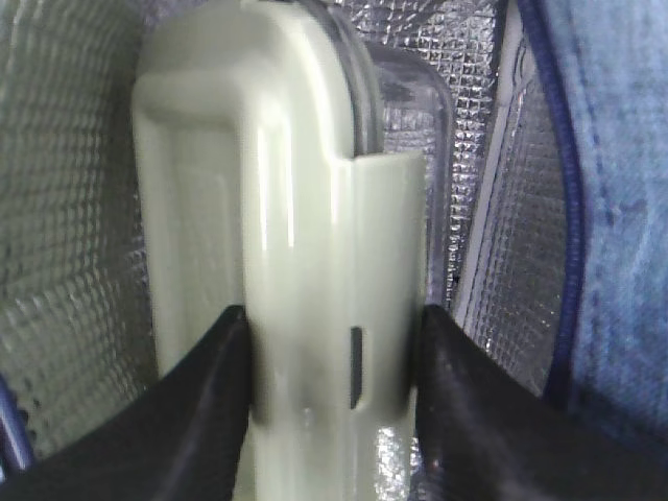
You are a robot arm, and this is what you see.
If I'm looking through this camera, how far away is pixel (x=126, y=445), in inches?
2.6 inches
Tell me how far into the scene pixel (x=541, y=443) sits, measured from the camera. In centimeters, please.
6.7 centimeters
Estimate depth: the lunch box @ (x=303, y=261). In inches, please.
3.7 inches
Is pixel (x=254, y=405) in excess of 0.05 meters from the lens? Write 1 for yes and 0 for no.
1
